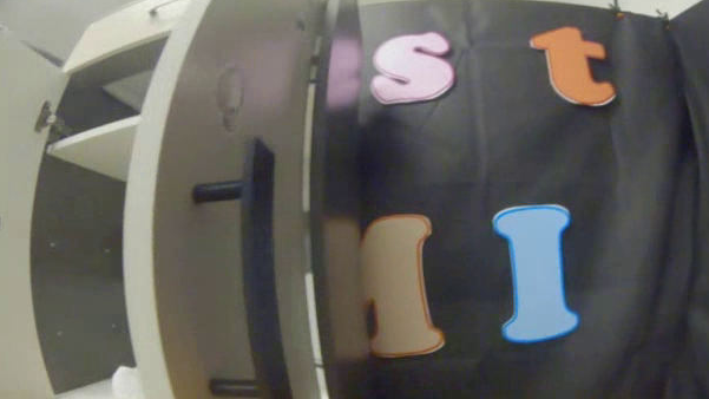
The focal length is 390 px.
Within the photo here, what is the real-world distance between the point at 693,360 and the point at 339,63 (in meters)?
1.048

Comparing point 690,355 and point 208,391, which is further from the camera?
point 690,355

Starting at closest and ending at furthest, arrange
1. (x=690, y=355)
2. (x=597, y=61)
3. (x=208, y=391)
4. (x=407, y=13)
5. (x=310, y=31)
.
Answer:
(x=208, y=391)
(x=310, y=31)
(x=690, y=355)
(x=597, y=61)
(x=407, y=13)

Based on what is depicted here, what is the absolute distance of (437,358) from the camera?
2.278 feet

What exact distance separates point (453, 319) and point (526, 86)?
63.3 centimetres

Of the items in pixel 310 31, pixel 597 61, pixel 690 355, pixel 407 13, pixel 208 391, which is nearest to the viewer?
pixel 208 391

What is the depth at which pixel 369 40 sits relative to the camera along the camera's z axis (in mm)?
928

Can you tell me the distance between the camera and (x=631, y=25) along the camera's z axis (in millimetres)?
788

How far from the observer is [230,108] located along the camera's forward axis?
22.8cm

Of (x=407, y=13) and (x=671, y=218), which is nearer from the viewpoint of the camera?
(x=671, y=218)

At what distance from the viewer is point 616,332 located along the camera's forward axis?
61.6 cm

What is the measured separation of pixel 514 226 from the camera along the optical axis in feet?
2.374

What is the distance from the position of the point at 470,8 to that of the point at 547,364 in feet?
3.479

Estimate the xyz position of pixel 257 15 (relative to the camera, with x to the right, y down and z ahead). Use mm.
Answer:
(-85, -160, 255)

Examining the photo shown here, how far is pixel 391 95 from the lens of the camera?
855 mm

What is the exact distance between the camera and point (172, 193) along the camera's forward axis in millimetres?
161

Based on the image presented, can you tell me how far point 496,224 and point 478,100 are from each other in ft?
1.090

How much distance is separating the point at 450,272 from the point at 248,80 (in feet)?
1.997

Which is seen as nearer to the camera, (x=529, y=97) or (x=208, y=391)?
(x=208, y=391)

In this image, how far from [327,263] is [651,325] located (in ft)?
2.579

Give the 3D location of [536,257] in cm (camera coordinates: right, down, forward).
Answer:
(37.1, 13.2, 69.9)

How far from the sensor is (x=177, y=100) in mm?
162

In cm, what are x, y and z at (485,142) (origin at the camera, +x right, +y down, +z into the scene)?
(27.8, -14.8, 78.2)
